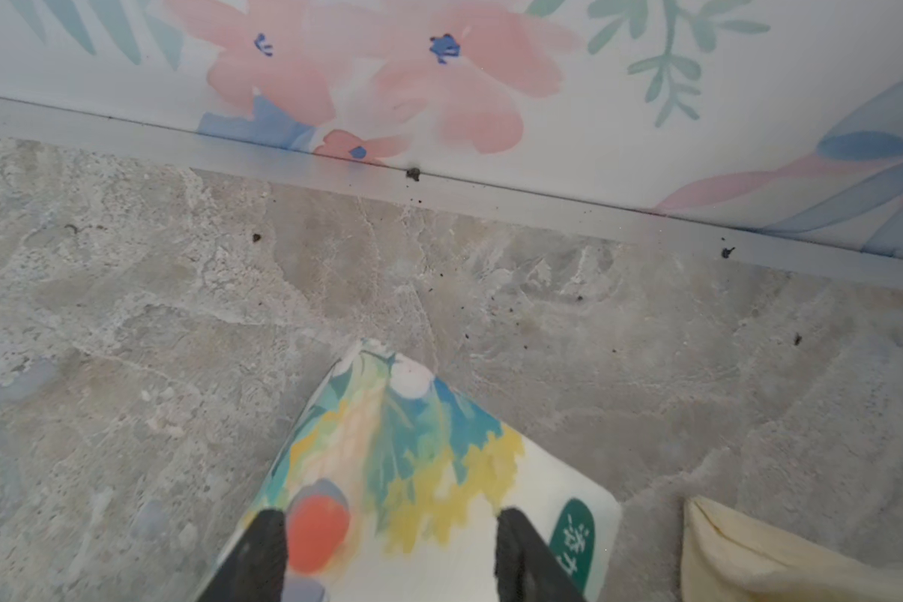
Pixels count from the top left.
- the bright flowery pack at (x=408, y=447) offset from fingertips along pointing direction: 1.2 in
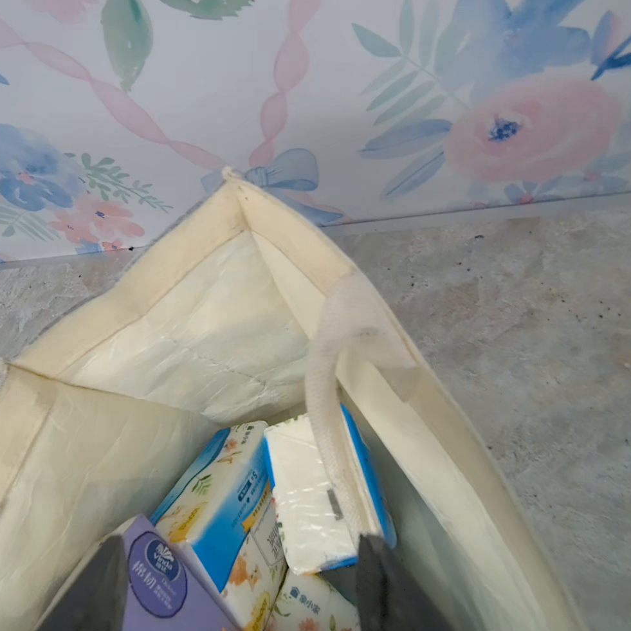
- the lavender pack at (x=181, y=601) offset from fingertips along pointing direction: 3.9 in
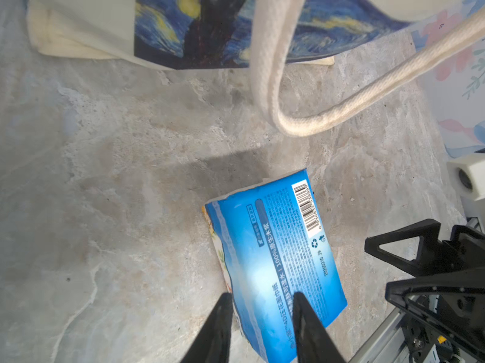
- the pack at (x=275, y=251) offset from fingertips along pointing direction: 2.4 in
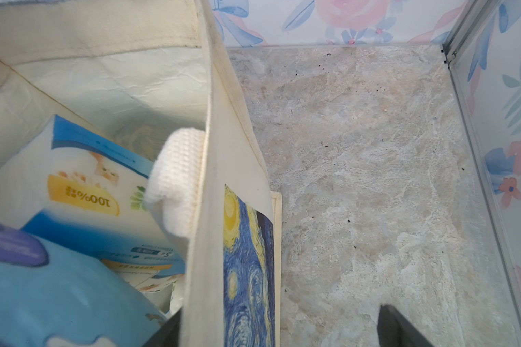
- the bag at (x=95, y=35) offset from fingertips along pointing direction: 3.8 in
